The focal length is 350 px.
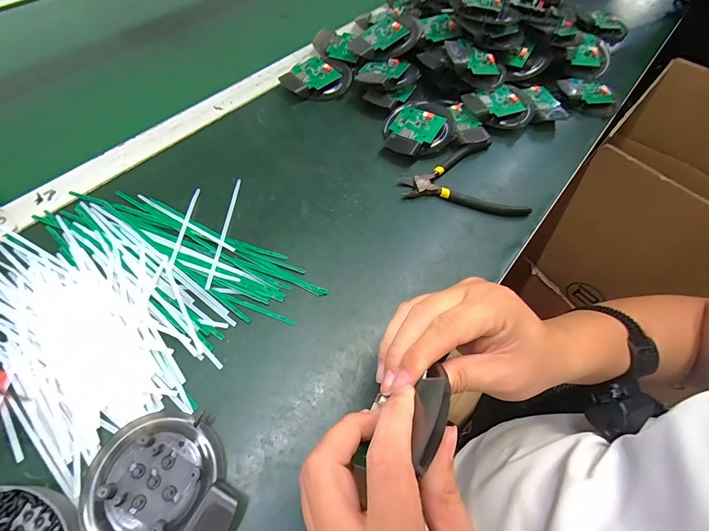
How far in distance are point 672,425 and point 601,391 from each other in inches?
2.93

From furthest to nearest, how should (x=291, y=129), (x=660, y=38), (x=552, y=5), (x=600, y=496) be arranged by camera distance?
(x=660, y=38), (x=552, y=5), (x=291, y=129), (x=600, y=496)

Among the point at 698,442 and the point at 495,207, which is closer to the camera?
the point at 698,442

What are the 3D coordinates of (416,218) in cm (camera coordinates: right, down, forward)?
(7.0, -5.3, 39.3)

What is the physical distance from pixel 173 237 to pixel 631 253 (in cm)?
82.8

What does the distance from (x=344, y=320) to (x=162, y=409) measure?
0.528 feet

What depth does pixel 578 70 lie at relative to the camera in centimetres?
53.6

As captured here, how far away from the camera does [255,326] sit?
12.37 inches

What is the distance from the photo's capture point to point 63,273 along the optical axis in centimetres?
32.2

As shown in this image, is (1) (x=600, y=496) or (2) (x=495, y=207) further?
(2) (x=495, y=207)

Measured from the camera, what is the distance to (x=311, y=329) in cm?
31.8

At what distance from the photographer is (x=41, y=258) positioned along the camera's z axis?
330 mm

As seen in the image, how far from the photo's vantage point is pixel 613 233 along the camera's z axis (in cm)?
69.5

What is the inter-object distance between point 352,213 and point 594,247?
606 mm

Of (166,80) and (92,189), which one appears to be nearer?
(92,189)

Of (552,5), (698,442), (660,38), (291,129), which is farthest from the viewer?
(660,38)

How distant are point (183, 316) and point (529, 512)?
0.331 meters

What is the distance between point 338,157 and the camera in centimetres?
43.4

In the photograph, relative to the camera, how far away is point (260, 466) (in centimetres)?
26.0

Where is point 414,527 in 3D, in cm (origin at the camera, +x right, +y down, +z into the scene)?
(2.4, 10.6, 14.0)

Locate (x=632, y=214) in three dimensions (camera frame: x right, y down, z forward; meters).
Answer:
(0.524, -0.096, 0.655)

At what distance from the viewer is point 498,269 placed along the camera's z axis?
36.1 cm

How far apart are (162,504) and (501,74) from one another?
1.999ft
